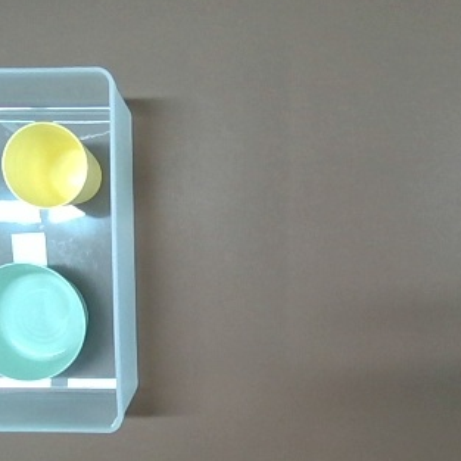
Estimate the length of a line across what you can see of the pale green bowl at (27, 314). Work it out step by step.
Real size ≈ 11.9 cm
Opposite edges: (25, 264), (25, 379)
Size in the image = 379 - 264 = 115 px
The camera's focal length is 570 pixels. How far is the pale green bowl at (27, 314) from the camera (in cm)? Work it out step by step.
Distance = focal length * real size / size in the image = 570 * 11.9 / 115 = 59.0 cm
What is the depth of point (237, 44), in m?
0.580
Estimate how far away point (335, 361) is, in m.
0.614
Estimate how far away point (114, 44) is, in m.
0.579
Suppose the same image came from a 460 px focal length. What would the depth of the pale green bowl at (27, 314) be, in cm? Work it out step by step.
Distance = focal length * real size / size in the image = 460 * 11.9 / 115 = 47.6 cm
